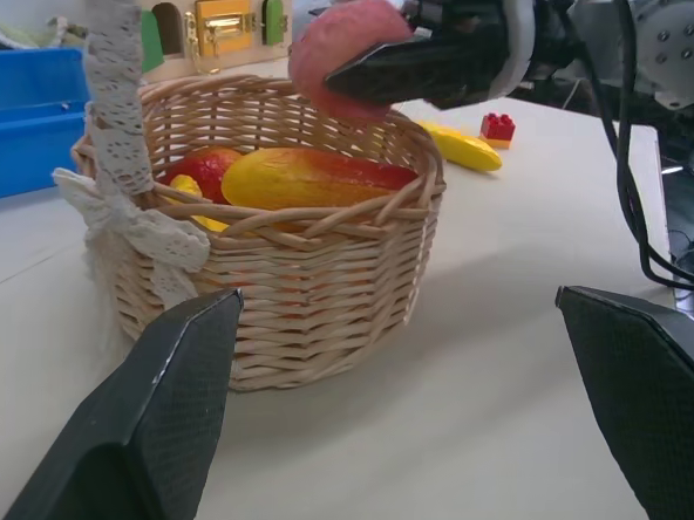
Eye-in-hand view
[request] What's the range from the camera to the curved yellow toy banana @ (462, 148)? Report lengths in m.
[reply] about 0.50 m
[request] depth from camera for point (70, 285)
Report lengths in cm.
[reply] about 29 cm
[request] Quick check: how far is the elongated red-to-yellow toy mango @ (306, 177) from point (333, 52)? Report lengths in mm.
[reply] about 66 mm
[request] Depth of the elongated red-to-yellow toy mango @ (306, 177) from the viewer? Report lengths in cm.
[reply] about 26 cm
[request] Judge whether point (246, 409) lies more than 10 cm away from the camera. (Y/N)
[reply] Y
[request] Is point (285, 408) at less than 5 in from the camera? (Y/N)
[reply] N
